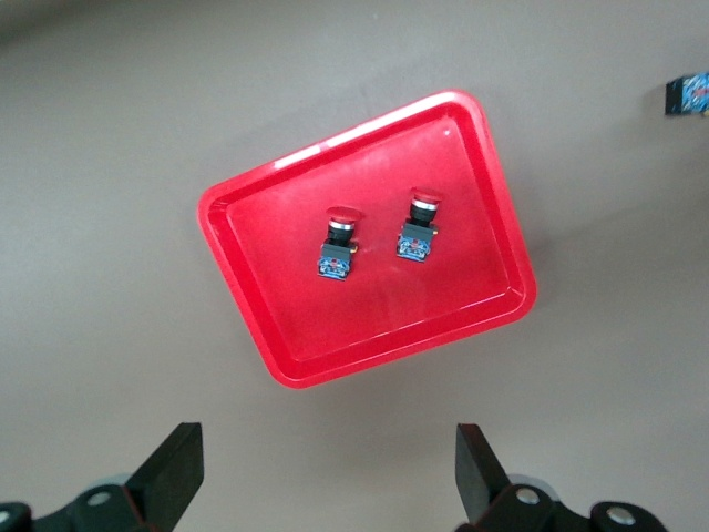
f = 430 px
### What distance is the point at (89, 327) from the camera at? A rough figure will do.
56 centimeters

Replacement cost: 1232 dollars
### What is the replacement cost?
The replacement cost is 1232 dollars.

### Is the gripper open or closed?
The gripper is open.

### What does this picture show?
A red tray holding two small red-topped components with blue bodies sits on a grey surface, with black gripper fingers at the bottom and part of another blue and black object at the right edge.

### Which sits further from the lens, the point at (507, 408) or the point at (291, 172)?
the point at (507, 408)

